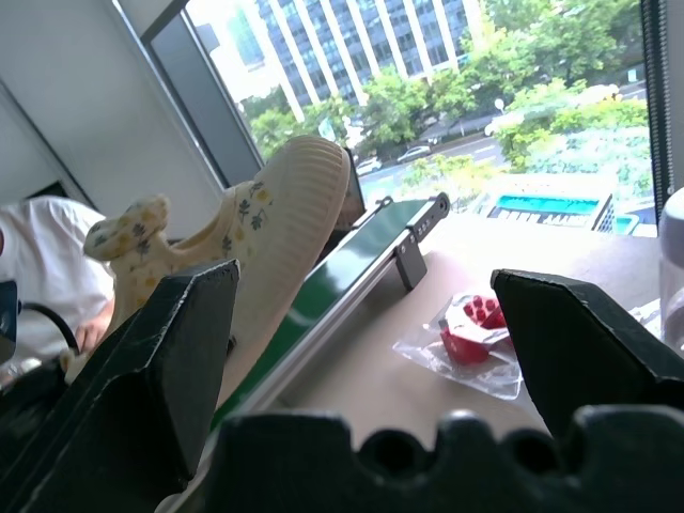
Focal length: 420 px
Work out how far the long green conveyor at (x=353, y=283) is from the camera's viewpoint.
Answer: 19.2 inches
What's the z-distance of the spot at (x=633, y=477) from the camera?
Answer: 1.8 inches
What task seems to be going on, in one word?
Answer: Sorting
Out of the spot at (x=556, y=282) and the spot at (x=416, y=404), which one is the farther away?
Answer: the spot at (x=416, y=404)
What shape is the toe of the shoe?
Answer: The toe of the shoe is rounded.
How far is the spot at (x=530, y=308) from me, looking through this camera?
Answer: 3.4 inches
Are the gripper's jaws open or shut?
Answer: The gripper's jaws are open, spread wide apart.
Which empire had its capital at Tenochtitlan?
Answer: The Aztec Empire
